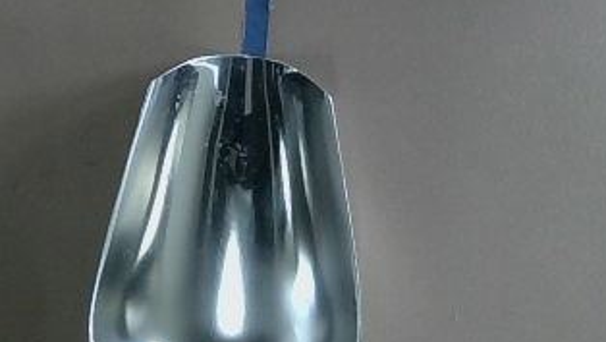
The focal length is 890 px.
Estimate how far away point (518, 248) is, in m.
0.352
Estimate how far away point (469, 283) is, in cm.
35.3
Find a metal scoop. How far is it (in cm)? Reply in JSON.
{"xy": [224, 310], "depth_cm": 32.8}
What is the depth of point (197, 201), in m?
0.334
